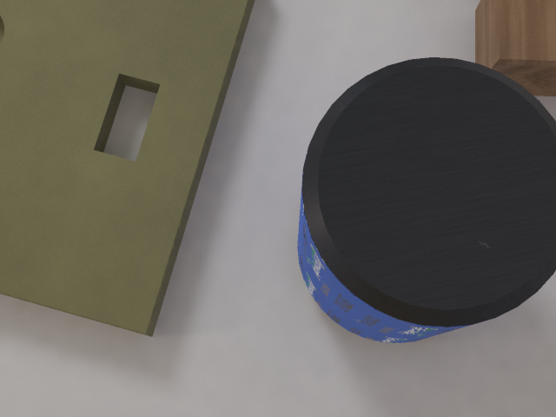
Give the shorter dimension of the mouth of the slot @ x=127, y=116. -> 0.7 inches
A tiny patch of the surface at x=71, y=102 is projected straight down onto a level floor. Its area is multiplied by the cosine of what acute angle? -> 0 degrees
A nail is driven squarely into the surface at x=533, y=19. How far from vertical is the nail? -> 0 degrees
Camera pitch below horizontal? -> 79 degrees
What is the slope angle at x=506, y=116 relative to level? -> 0 degrees
